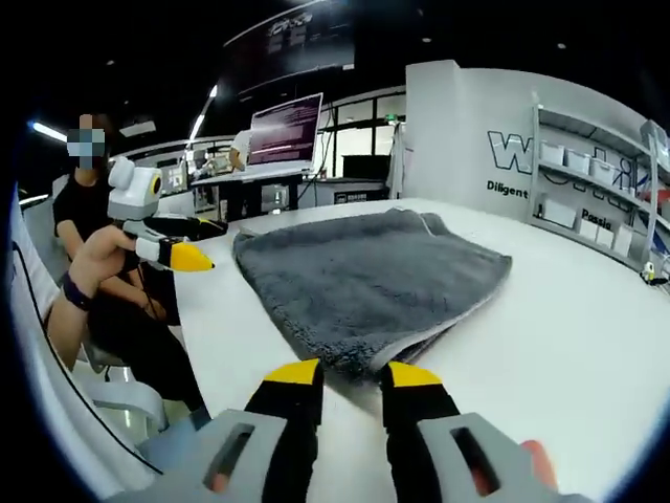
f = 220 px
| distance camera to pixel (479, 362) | 143 mm |
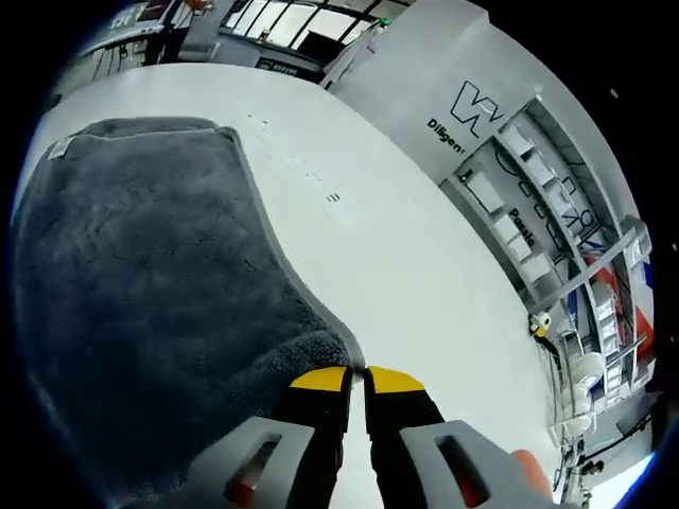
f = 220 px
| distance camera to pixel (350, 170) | 387 mm |
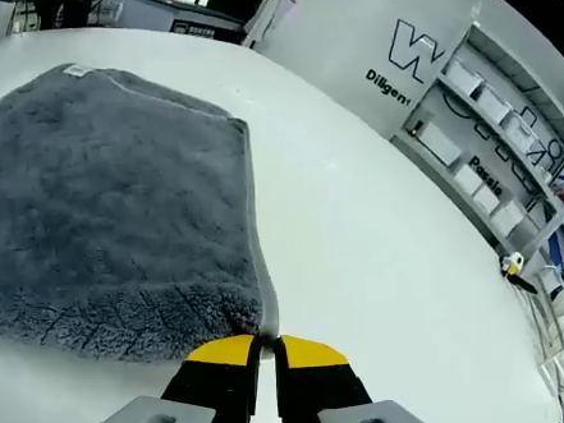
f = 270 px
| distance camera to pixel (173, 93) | 348 mm |
